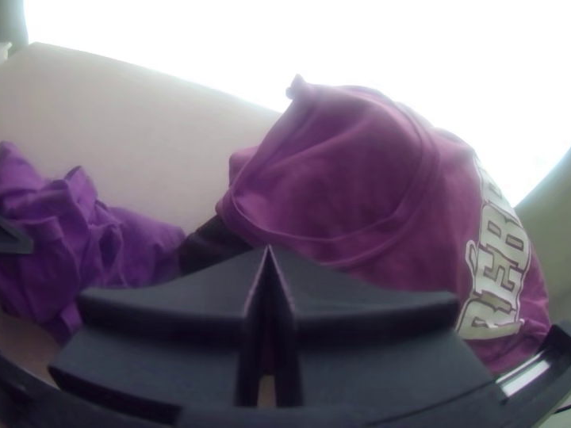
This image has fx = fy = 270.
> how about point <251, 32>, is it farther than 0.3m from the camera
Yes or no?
yes
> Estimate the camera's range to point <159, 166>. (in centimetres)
about 33.6cm
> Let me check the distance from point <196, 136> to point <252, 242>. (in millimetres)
about 280mm
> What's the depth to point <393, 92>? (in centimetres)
about 51.1cm
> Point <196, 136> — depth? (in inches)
about 15.1in
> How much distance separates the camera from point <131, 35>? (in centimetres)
about 52.9cm
